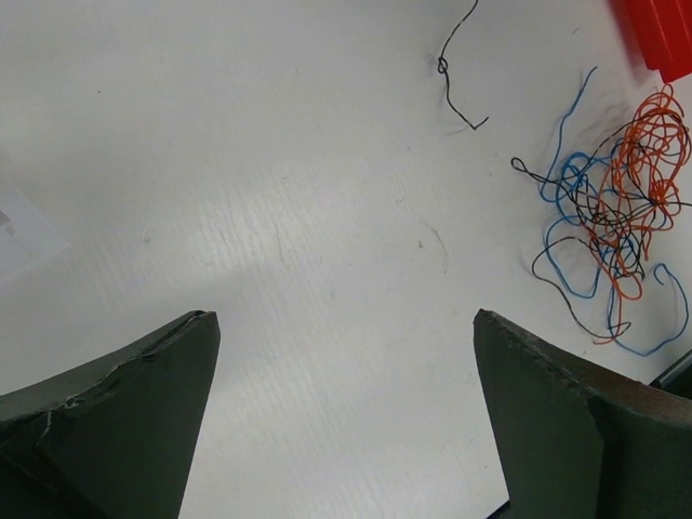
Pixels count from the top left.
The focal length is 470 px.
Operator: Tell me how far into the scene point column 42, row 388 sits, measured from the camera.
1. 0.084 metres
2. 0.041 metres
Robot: 1. 0.084 metres
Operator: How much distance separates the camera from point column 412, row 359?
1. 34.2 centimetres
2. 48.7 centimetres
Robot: 1. 34.2 centimetres
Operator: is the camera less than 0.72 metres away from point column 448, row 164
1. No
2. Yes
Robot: 2. Yes
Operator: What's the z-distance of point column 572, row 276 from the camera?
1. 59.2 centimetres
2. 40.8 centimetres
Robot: 2. 40.8 centimetres
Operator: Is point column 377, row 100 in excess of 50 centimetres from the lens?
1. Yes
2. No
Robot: 2. No
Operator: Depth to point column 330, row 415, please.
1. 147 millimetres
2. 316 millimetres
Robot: 2. 316 millimetres
